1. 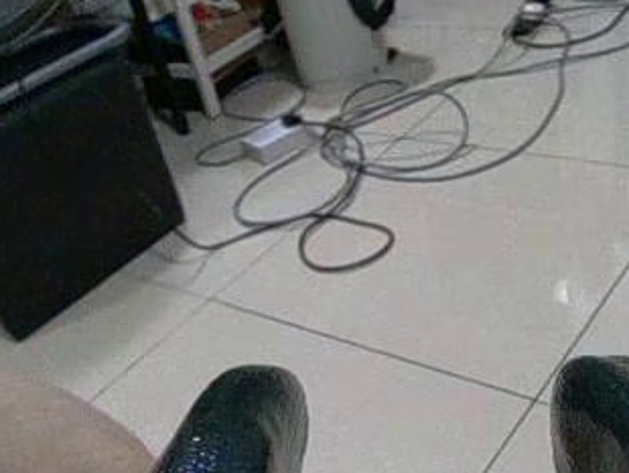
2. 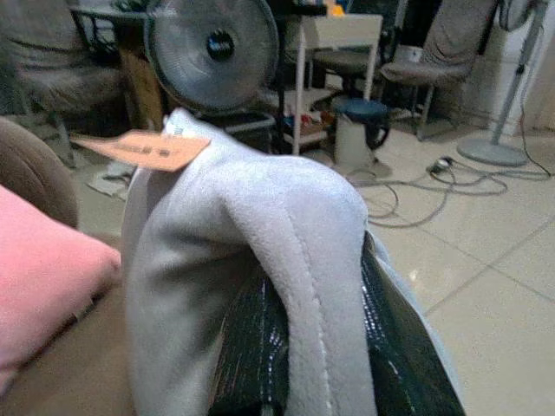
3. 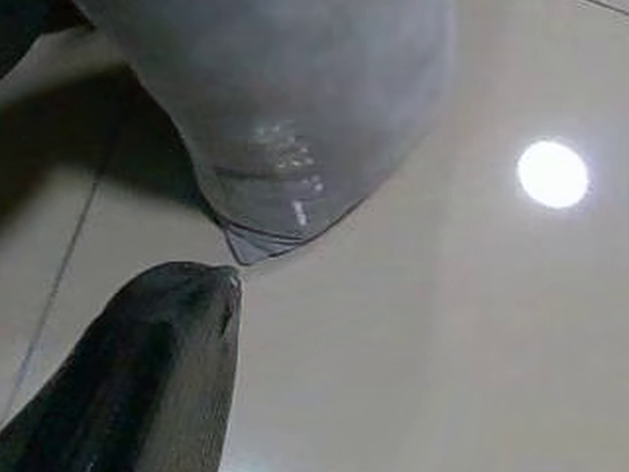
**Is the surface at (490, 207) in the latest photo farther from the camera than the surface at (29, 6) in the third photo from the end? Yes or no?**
No.

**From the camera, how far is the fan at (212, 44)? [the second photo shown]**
About 1.17 m.

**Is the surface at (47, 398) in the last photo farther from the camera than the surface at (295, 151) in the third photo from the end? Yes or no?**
No.

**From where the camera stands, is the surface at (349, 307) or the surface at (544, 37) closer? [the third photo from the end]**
The surface at (349, 307).

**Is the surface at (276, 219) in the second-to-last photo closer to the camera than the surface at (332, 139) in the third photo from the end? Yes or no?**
Yes.

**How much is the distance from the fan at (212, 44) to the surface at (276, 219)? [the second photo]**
About 1.25 m.

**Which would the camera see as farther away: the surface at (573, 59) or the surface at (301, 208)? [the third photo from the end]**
The surface at (573, 59).

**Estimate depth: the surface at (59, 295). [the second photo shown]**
About 0.42 m.

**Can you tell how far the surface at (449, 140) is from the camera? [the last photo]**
About 0.63 m.

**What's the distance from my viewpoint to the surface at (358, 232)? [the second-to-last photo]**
About 0.07 m.

